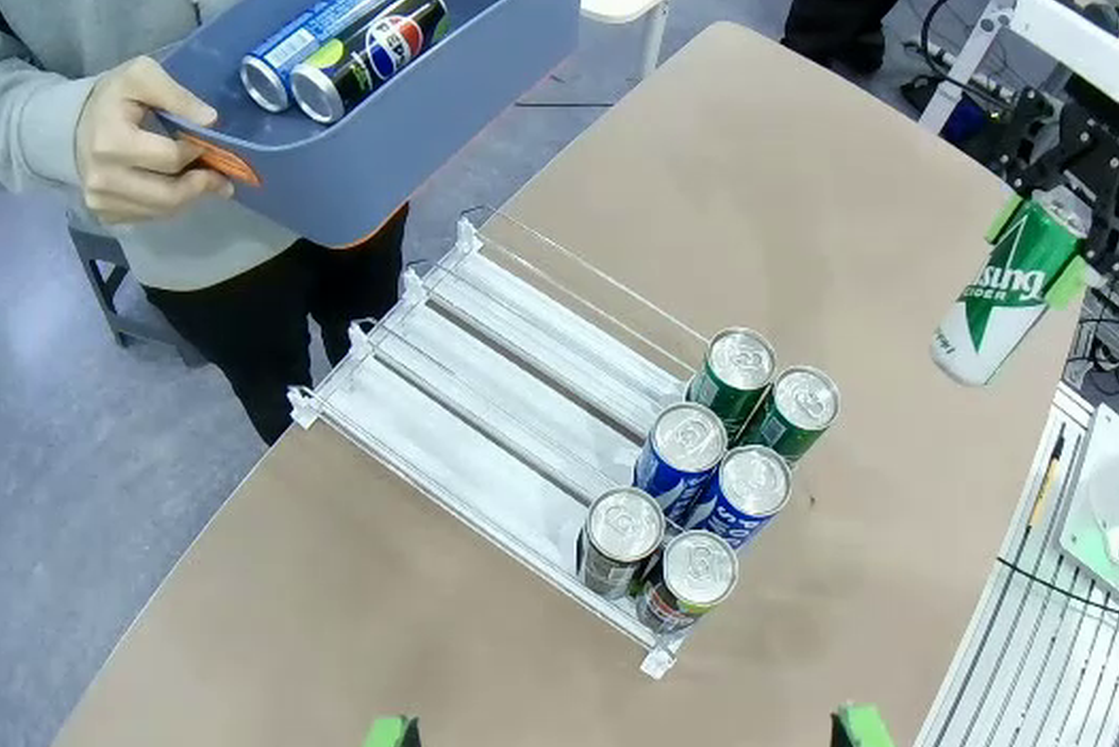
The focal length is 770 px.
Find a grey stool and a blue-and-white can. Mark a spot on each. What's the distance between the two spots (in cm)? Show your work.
Grey stool: pixel (141, 330), depth ≈ 148.3 cm
Blue-and-white can: pixel (683, 447), depth ≈ 50.8 cm
Difference in the image plane ≈ 120.0 cm
Depth difference = 148.3 - 50.8 = 97.5 cm
Total distance = √(difference in the image plane² + depth difference²) = √(120.0² + 97.5²) = 154.6 cm
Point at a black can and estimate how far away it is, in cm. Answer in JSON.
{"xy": [358, 60], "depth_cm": 44.1}
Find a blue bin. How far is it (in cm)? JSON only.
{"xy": [335, 181], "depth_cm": 39.7}
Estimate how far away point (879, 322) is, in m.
0.750
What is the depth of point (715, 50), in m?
0.877
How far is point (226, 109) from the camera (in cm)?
44.2
